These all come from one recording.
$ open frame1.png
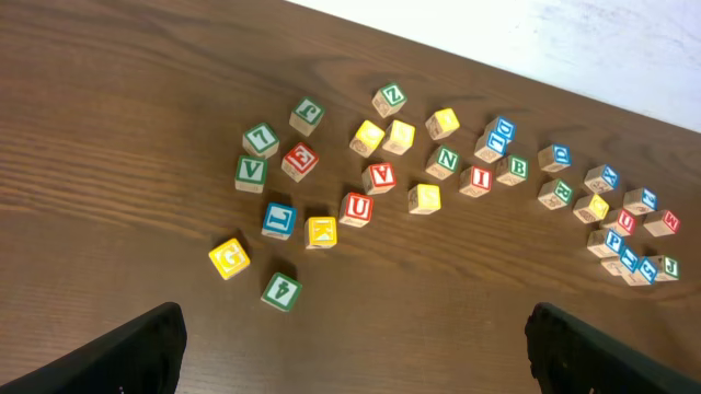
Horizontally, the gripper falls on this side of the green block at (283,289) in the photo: right
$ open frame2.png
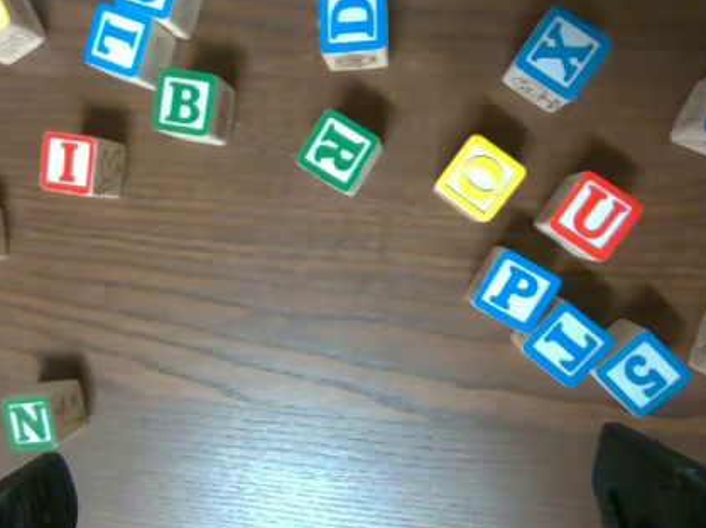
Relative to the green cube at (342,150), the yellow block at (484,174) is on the right in the image.
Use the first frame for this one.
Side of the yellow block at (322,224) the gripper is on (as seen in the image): right
